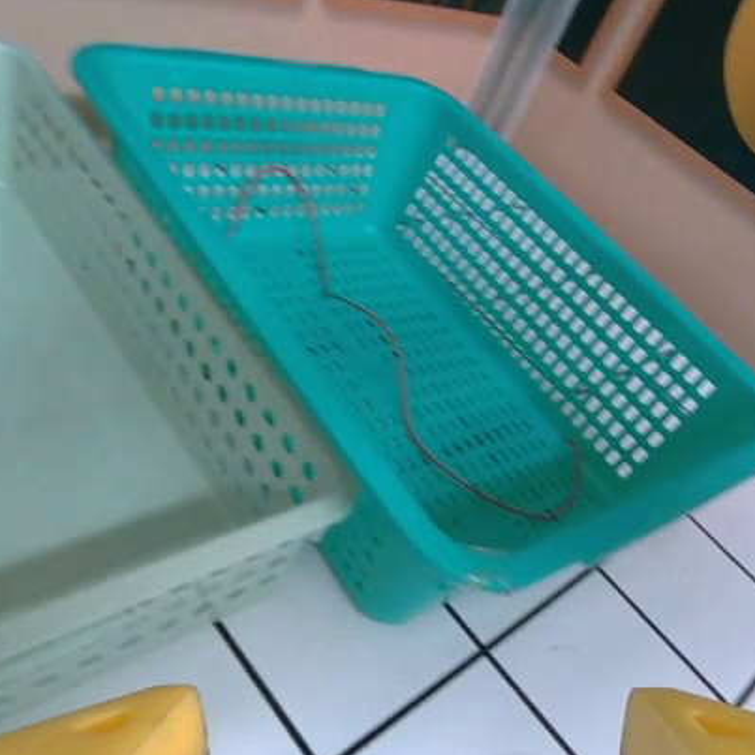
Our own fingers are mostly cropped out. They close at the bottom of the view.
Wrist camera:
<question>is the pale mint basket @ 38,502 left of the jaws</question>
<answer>Yep</answer>
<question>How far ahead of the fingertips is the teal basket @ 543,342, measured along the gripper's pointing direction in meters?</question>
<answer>0.390 m</answer>
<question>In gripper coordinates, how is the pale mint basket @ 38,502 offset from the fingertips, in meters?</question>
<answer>0.157 m to the left / 0.086 m down / 0.200 m forward</answer>
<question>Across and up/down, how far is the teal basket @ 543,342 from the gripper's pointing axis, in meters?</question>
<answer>0.086 m to the right / 0.077 m down</answer>
